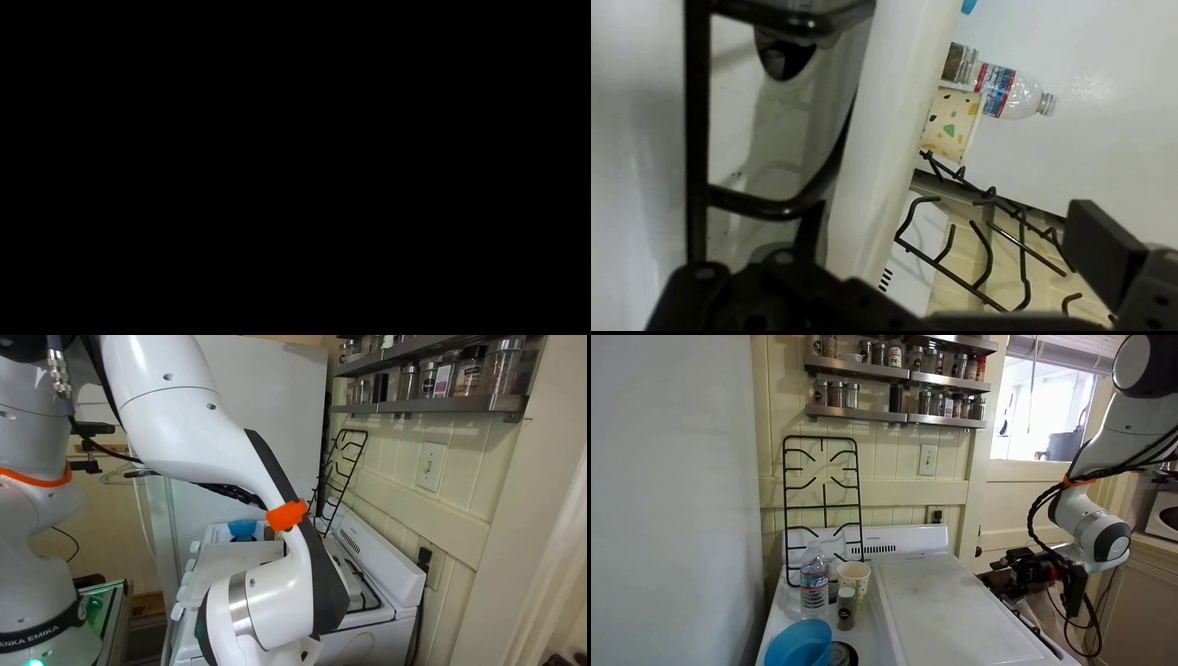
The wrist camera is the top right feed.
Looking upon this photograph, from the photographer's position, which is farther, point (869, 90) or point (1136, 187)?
point (1136, 187)

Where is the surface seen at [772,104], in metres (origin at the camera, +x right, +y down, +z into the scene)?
(-0.055, -0.030, 0.214)

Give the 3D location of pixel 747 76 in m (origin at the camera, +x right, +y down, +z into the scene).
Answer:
(-0.056, -0.037, 0.179)

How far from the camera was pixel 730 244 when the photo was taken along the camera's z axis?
0.712 feet

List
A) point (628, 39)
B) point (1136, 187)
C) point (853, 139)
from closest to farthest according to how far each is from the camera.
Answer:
point (628, 39) < point (853, 139) < point (1136, 187)

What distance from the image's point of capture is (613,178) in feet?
0.331

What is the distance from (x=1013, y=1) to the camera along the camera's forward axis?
2.165 ft

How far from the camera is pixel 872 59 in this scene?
14.6cm

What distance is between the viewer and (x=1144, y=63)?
666 millimetres

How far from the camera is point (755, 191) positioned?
22.6 cm

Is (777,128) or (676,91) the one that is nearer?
(676,91)

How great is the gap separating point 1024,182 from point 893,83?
2.218 feet

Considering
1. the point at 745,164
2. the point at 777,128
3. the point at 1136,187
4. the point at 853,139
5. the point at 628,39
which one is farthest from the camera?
the point at 1136,187

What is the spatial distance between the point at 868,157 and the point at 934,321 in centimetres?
7.8

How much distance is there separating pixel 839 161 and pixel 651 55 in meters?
0.086

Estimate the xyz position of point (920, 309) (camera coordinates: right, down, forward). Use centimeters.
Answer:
(4.7, 18.9, 58.3)

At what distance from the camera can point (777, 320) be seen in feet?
0.375

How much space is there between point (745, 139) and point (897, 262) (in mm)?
462

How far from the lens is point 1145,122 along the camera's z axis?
2.299ft

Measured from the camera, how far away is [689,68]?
4.02 inches

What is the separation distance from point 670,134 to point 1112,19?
2.266 feet

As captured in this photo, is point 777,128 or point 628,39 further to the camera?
point 777,128

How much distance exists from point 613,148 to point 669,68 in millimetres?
23
